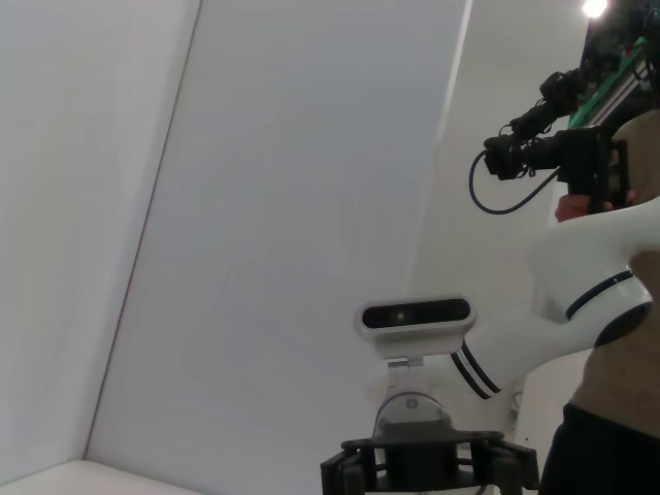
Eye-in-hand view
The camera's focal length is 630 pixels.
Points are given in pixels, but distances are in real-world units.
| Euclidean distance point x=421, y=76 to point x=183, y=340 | 480mm |
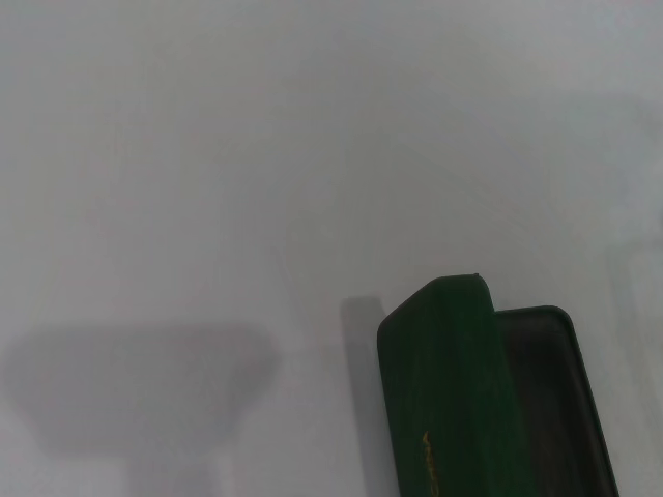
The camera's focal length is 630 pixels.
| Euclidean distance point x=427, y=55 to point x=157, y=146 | 222mm |
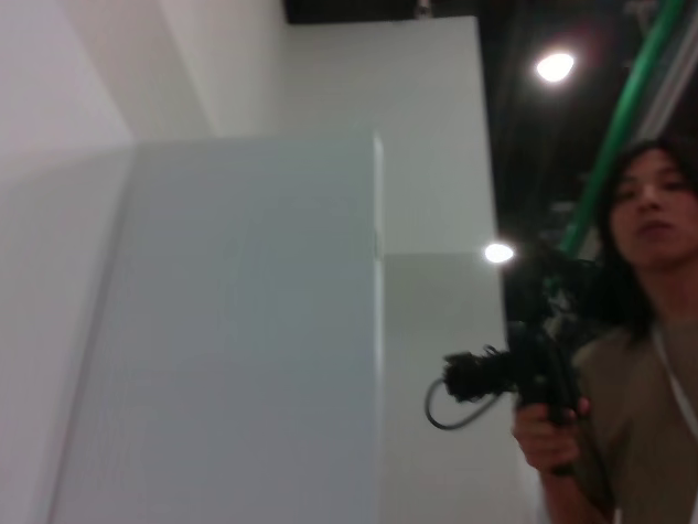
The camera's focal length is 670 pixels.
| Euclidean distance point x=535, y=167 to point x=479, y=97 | 2150mm |
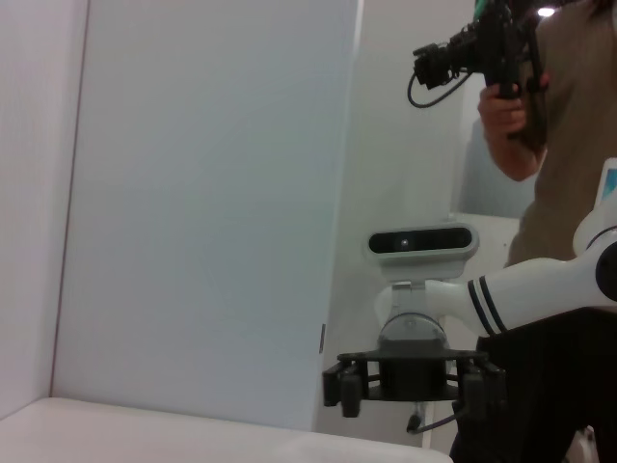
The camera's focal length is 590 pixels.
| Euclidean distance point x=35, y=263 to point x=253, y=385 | 328mm |
